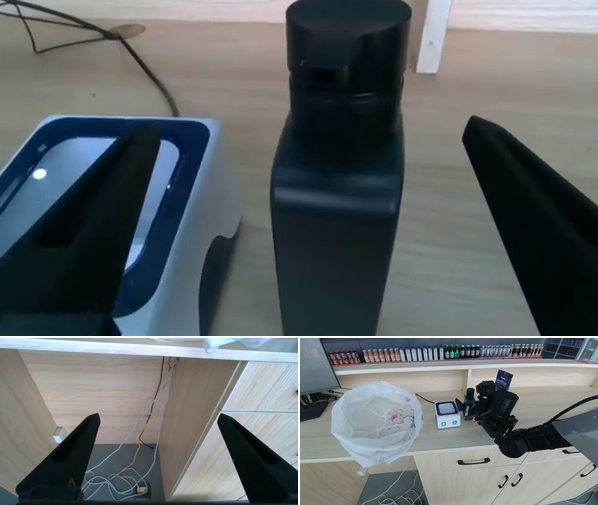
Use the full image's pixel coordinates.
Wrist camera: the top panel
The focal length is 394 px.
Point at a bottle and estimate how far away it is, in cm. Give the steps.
Position in the image: (337, 213)
Edge pixels: (273, 165), (404, 170)
Size in pixels = √((404 − 273)² + (170 − 165)²) = 131 px
True size ≈ 3.5 cm
Distance = focal length × true size ÷ size in pixels = 394 × 3.5 ÷ 131 = 10.5 cm
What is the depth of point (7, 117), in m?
0.33
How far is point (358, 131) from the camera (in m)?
0.10
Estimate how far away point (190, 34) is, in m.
0.43
